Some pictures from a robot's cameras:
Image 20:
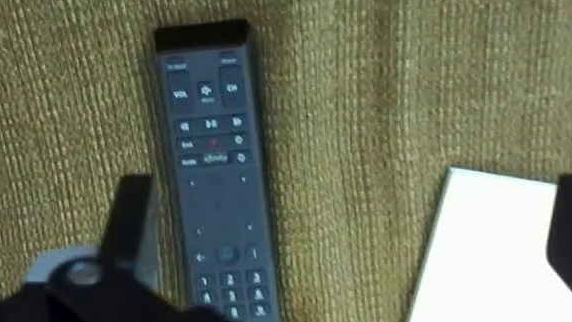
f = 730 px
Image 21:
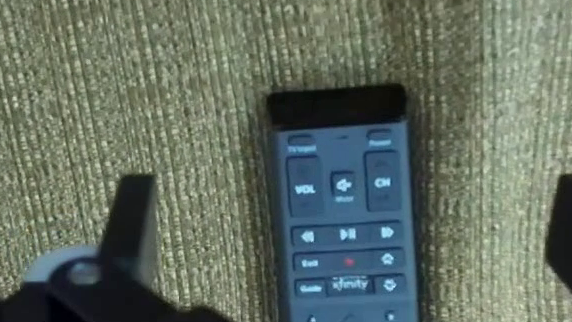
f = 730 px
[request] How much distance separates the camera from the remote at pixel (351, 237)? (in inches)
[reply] 9.6 inches
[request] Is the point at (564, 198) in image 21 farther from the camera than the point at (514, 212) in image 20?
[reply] nope
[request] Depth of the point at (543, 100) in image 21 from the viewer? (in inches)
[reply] 9.8 inches
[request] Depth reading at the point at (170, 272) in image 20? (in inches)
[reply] 15.3 inches
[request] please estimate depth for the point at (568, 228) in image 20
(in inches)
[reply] 6.3 inches
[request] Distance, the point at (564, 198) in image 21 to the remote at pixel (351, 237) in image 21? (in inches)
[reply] 3.6 inches
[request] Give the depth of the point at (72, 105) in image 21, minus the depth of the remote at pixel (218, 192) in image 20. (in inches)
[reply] -4.7 inches
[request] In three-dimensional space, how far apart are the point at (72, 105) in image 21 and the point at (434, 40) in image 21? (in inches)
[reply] 4.8 inches
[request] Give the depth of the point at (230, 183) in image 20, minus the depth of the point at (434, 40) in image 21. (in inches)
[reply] 4.7 inches
